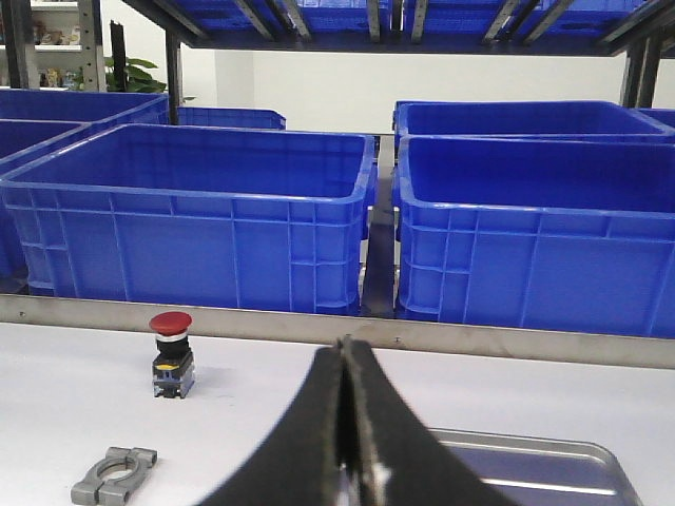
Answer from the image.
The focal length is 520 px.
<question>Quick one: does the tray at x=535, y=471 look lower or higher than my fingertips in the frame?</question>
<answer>lower</answer>
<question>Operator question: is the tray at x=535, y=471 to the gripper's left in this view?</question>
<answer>no</answer>
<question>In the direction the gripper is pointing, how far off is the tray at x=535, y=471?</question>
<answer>222 mm</answer>
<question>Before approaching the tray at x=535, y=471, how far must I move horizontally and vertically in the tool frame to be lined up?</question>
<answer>right: 151 mm, down: 240 mm</answer>
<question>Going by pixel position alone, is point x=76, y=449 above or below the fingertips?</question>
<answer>below</answer>
